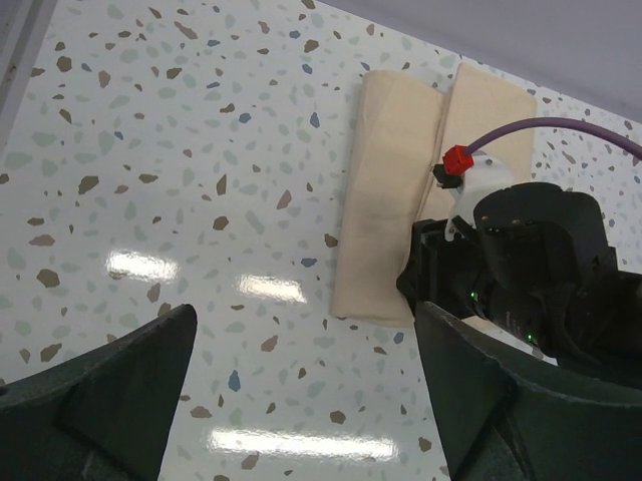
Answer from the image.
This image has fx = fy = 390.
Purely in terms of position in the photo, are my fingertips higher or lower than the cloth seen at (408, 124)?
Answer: In the photo, the fingertips appear lower than the cloth seen at (408, 124).
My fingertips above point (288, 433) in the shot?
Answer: Yes.
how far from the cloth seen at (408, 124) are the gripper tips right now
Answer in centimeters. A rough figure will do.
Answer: It's 39 cm.
